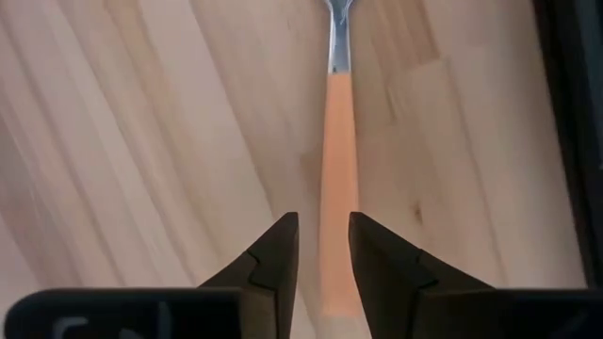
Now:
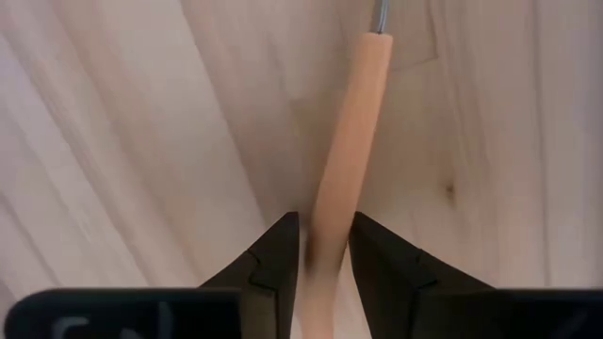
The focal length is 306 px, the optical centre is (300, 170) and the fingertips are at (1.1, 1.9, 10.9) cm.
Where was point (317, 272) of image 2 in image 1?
[323, 279]
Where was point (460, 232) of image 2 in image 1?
[430, 245]
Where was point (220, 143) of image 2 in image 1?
[248, 176]
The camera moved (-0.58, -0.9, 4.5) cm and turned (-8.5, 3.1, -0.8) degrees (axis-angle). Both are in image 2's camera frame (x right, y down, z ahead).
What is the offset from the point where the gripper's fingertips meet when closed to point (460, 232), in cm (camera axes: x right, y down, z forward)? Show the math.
Match in image 1: (430, 245)
Lens distortion: small
Without the rotation = (430, 245) rotated by (8.5, -3.1, 0.8) degrees = (407, 199)
Parallax in x = 407 - 460 = -53 px
Pixels from centre = 407 - 300 = 107 px
Depth = (focal length * move right - pixels from centre * move ahead) / parallax = (306 * (-0.58) - 107 * 4.5) / (-53) = (-177.48 - 481.5) / (-53) = -658.98 / (-53) = 12.4 cm
Right of the camera = (x - centre x) * depth / focal length = (460 - 300) * 12.4 / 306 = 6.5 cm
Down from the camera = (y - centre y) * depth / focal length = (232 - 170) * 12.4 / 306 = 2.5 cm
Offset = (right, down, depth) - fingertips = (6.5, 2.5, 12.4) - (1.1, 1.9, 10.9) = (5.4, 0.6, 1.5) cm
Between the fingers? no
